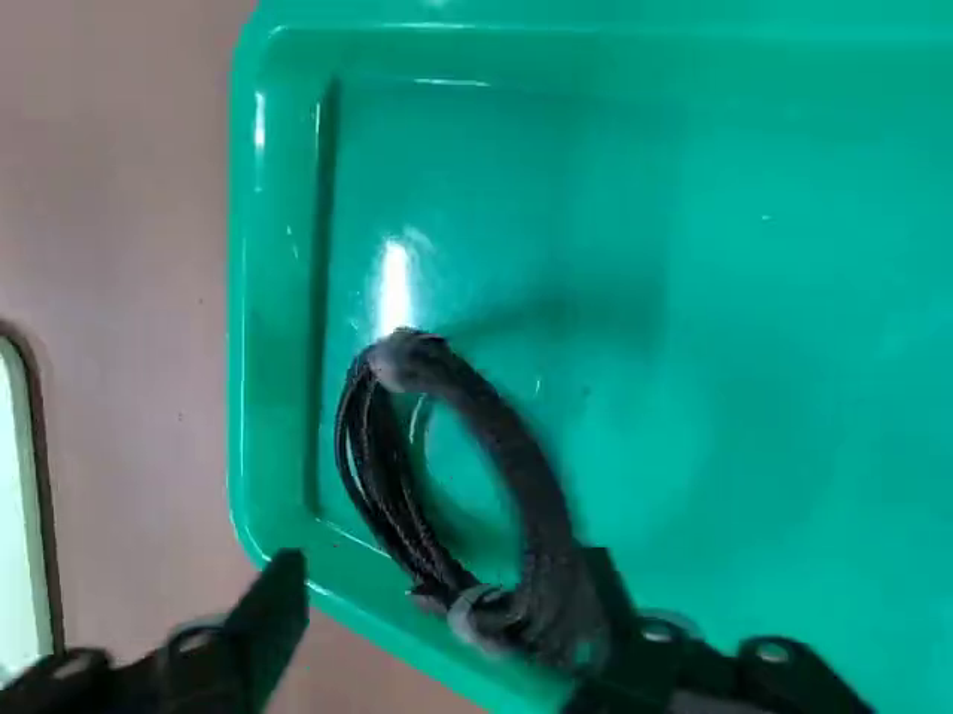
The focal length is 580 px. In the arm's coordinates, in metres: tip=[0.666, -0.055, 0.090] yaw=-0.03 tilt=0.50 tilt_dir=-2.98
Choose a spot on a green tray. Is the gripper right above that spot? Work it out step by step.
Green tray: pixel (666, 211)
Spot straight below the gripper: (557, 459)
Error right in the picture ≈ 0.037 m
Error up in the picture ≈ 0.094 m
Picture right, in the arm's axes = (cos(yaw), sin(yaw)) = (cos(-0.03), sin(-0.03)) = (1.000, -0.030)
Picture up, in the arm's axes = (-sin(yaw), cos(yaw)) = (0.030, 1.000)
Move = error right × picture right + error up × picture up = 0.037 × (1.000, -0.030) + 0.094 × (0.030, 1.000) = (0.040, 0.093) m
New position = tip + move = (0.666, -0.055) + (0.040, 0.093) = (0.706, 0.038) m
Distance to move = √(0.040² + 0.093²) = 0.101 m
Lined up (within 0.02 m)? 0.101 ≥ 0.02, so no
